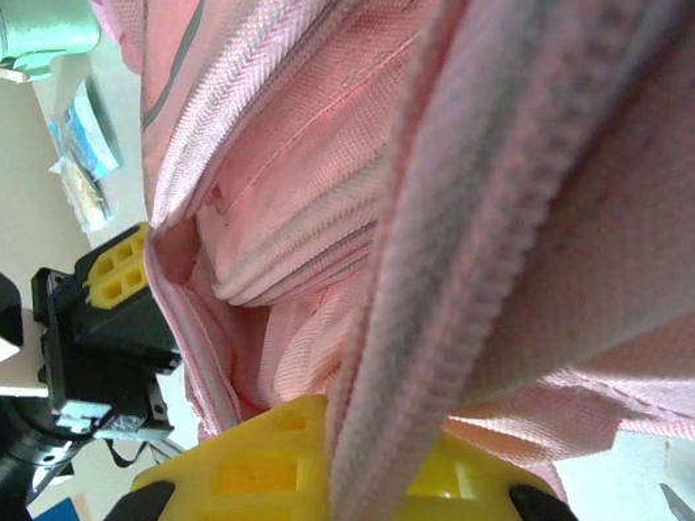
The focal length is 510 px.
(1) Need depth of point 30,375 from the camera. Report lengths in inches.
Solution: 9.4 in.
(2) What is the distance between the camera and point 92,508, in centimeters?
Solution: It's about 75.1 cm away.
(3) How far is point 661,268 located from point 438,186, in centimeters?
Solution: Estimated: 3.4 cm.
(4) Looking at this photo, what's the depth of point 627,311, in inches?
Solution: Around 2.7 in.
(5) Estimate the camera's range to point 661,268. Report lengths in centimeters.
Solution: The camera is 6.9 cm from point 661,268.
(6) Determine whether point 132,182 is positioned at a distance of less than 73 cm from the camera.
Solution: yes
